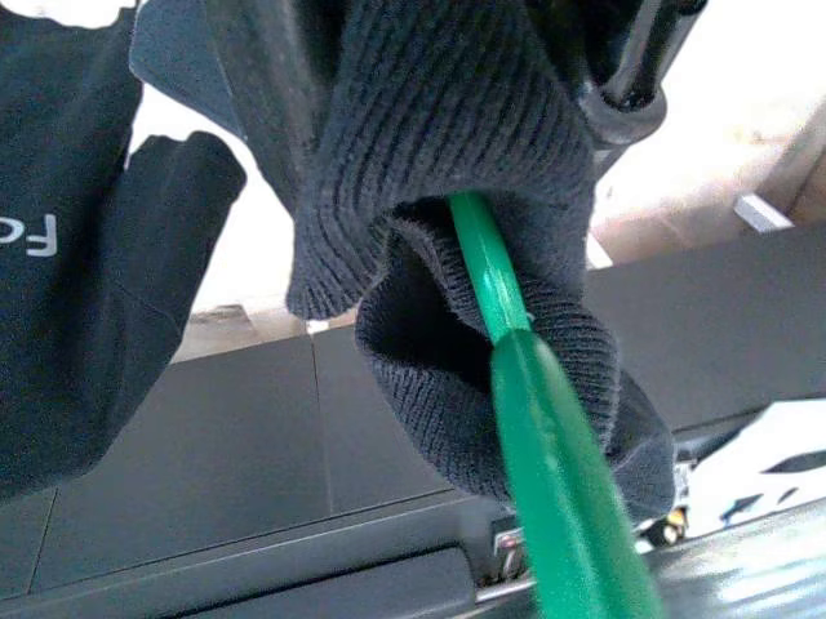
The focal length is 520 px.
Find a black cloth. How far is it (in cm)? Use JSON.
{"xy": [448, 102], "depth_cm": 5.5}
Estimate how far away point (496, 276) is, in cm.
7.3
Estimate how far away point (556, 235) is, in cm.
7.4
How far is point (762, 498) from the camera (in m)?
0.728
